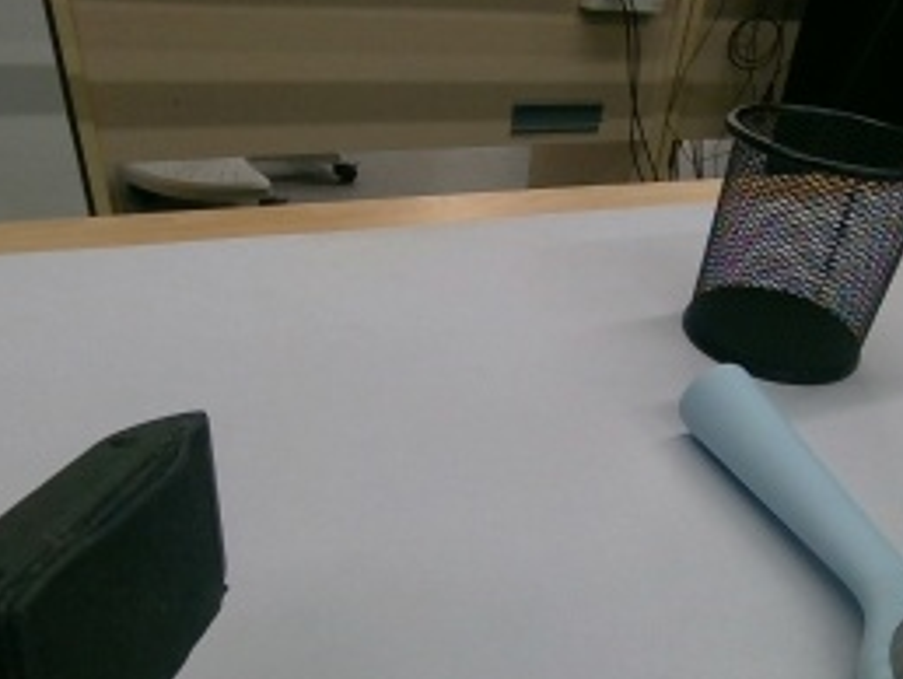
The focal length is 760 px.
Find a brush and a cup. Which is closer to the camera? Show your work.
Brush: pixel (813, 502), depth: about 24.0 cm
Cup: pixel (813, 239), depth: about 29.8 cm
Comparison: 24.0 < 29.8
Closer: brush
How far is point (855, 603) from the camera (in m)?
0.231
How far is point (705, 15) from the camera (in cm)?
155.6
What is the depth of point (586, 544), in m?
0.242
